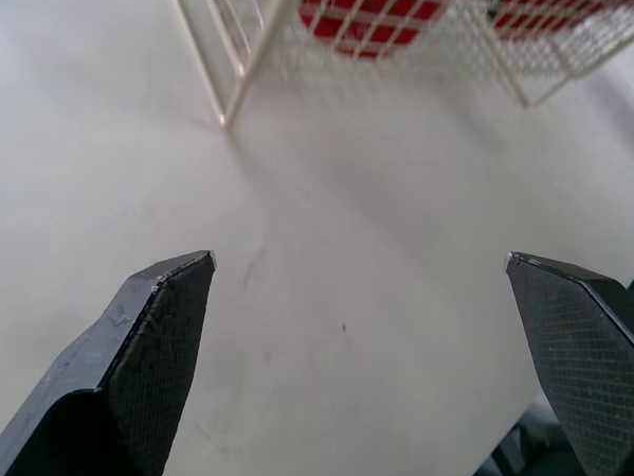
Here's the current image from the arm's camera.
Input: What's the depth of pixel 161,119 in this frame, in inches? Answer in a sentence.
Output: Pixel 161,119 is at a depth of 6 in.
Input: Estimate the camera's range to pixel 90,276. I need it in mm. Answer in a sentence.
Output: Looking through the camera, pixel 90,276 is about 127 mm away.
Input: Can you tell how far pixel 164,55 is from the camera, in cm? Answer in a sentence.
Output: The estimated depth of pixel 164,55 from the camera is 17 cm.
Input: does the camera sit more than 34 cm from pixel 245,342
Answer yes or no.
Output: no
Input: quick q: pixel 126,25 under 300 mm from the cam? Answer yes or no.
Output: yes
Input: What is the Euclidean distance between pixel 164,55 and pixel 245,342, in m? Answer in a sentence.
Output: The estimated distance from pixel 245,342 to pixel 164,55 is 0.12 m.
